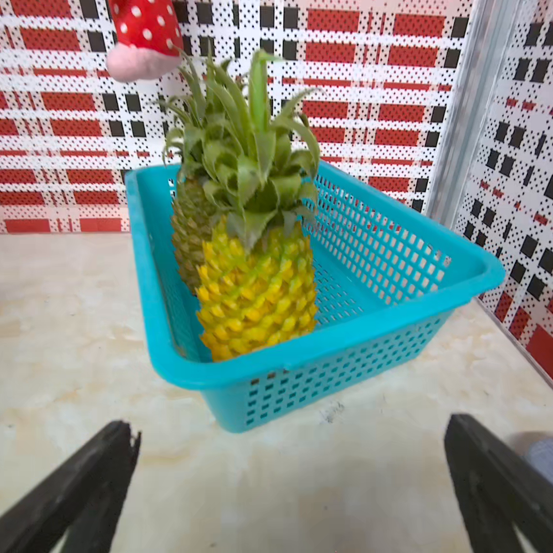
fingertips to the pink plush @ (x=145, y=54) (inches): left: 5.9, up: 4.6, forward: 12.8
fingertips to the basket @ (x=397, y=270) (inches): 11.0
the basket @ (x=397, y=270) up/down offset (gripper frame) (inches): down: 2.9
